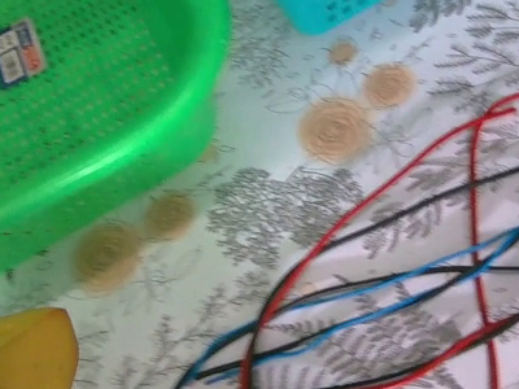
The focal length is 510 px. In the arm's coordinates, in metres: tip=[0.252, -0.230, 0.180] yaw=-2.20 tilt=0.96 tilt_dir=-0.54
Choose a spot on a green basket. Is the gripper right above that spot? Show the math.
Green basket: at (12, 167)
Where the gripper would land: (369, 381)
Error right in the picture ≈ -0.214 m
Error up in the picture ≈ 0.122 m
Picture right, in the arm's axes = (cos(yaw), sin(yaw)) = (cos(-2.20), sin(-2.20)) = (-0.589, -0.808)
Picture up, in the arm's axes = (-sin(yaw), cos(yaw)) = (0.808, -0.589)
Move = error right * picture right + error up * picture up = -0.214 * (-0.589, -0.808) + 0.122 * (0.808, -0.589) = (0.225, 0.101) m
Target = tip + move = (0.252, -0.230) + (0.225, 0.101) = (0.477, -0.129) m
Distance to move = sqrt(0.225^2 + 0.101^2) = 0.247 m
Lined up (within 0.02 m)? 0.247 >= 0.02, so no
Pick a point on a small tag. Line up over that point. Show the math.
Small tag: at (14, 48)
Where the gripper would land: (369, 381)
Error right in the picture ≈ -0.235 m
Error up in the picture ≈ 0.215 m
Picture right, in the arm's axes = (cos(yaw), sin(yaw)) = (cos(-2.20), sin(-2.20)) = (-0.589, -0.808)
Picture up, in the arm's axes = (-sin(yaw), cos(yaw)) = (0.808, -0.589)
Move = error right * picture right + error up * picture up = -0.235 * (-0.589, -0.808) + 0.215 * (0.808, -0.589) = (0.312, 0.063) m
Target = tip + move = (0.252, -0.230) + (0.312, 0.063) = (0.564, -0.167) m
Distance to move = sqrt(0.312^2 + 0.063^2) = 0.318 m
Lined up before moving (within 0.02 m)? 0.318 >= 0.02, so no
